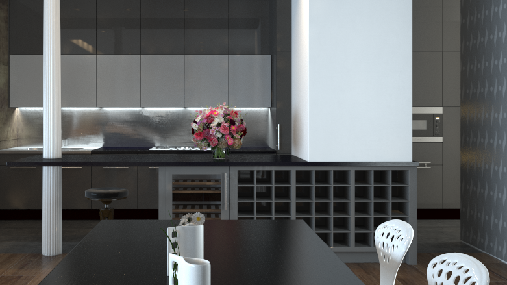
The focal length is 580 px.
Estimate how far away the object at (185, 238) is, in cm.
227.1
